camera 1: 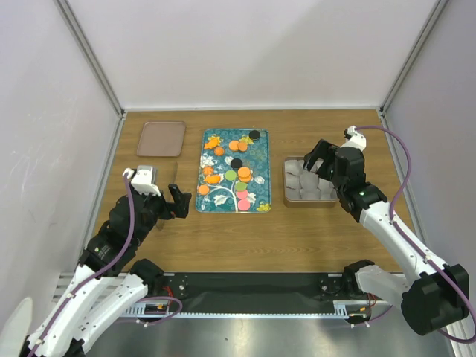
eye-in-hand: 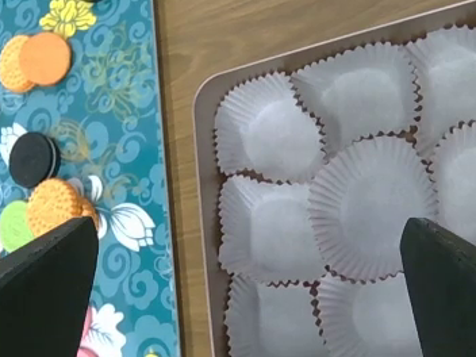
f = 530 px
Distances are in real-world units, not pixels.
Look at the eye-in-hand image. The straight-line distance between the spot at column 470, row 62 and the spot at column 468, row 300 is two hundred fourteen millimetres.
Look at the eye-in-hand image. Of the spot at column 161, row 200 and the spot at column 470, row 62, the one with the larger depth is the spot at column 161, row 200.
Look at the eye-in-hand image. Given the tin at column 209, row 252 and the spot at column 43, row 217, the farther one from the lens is the spot at column 43, row 217.
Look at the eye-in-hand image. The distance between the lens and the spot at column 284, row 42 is three hundred seventy-two millimetres.
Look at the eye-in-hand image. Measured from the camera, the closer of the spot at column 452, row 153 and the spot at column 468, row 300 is the spot at column 468, row 300.
